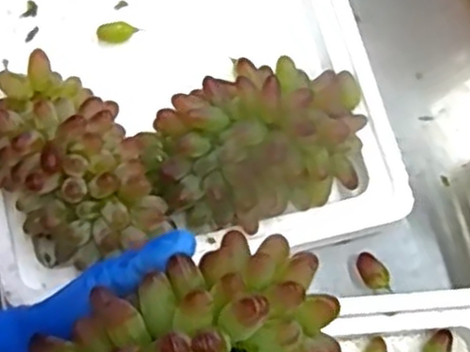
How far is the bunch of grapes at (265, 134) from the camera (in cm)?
51.6
